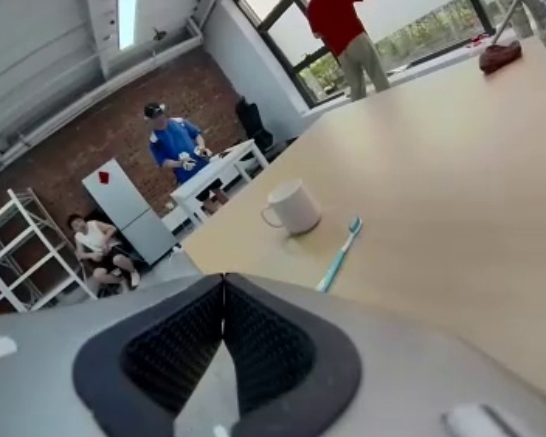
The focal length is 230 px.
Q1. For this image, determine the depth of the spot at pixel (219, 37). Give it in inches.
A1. 113.6 inches

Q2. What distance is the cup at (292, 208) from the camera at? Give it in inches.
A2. 17.7 inches

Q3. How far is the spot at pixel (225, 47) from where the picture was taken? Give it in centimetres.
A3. 299.7 centimetres

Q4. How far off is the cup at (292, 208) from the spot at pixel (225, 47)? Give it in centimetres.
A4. 375.3 centimetres

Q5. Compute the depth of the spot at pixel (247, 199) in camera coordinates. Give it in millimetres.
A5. 839 millimetres

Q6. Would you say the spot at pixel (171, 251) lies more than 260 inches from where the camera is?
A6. no

